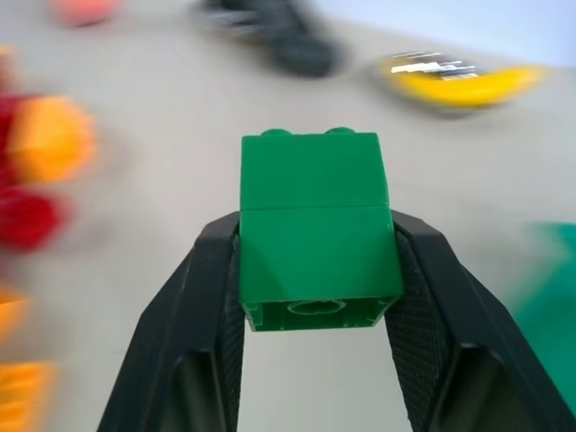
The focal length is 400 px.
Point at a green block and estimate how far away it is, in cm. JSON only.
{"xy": [314, 243], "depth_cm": 8.2}
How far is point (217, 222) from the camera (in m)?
0.091
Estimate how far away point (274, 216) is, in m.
0.085
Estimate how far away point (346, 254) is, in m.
0.081
